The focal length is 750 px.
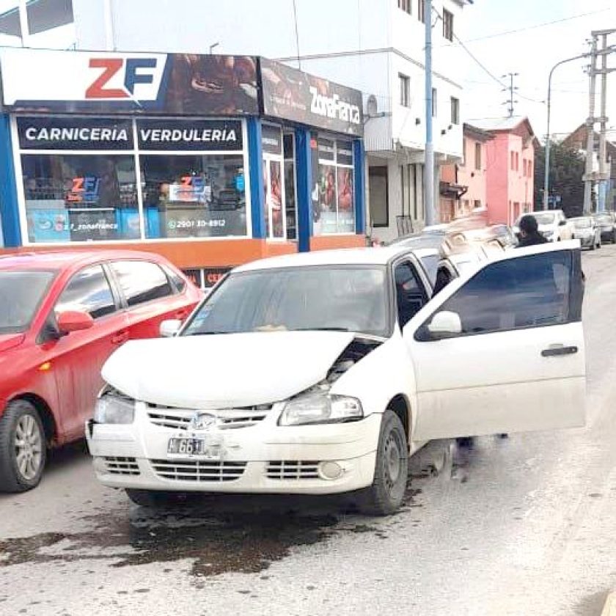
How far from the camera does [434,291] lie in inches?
250

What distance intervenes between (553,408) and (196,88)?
1428 cm

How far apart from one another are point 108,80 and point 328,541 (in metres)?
14.6

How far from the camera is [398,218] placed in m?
29.3

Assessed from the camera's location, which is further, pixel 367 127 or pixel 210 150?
pixel 367 127

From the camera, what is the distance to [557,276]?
5.14m

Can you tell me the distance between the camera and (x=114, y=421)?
171 inches

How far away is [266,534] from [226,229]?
47.5 ft

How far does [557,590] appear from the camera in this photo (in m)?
3.54

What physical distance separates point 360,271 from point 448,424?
130 cm

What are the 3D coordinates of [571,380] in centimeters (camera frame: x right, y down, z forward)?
(170, 47, 485)

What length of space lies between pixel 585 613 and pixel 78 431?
3.94 meters

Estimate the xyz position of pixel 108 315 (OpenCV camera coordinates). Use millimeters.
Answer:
(-1698, 66, 6402)

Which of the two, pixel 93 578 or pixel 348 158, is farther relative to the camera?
pixel 348 158

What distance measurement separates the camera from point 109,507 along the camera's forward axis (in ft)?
16.2

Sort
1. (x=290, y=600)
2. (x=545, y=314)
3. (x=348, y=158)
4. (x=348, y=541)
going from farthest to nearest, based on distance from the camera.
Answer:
1. (x=348, y=158)
2. (x=545, y=314)
3. (x=348, y=541)
4. (x=290, y=600)

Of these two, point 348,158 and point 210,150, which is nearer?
point 210,150

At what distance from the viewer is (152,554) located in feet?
13.5

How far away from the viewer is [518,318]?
505 cm

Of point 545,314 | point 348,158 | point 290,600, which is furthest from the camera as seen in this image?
point 348,158

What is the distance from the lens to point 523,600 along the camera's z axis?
136 inches

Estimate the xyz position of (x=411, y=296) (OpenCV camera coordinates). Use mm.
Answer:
(794, -88, 5789)

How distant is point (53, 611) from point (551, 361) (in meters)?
3.26
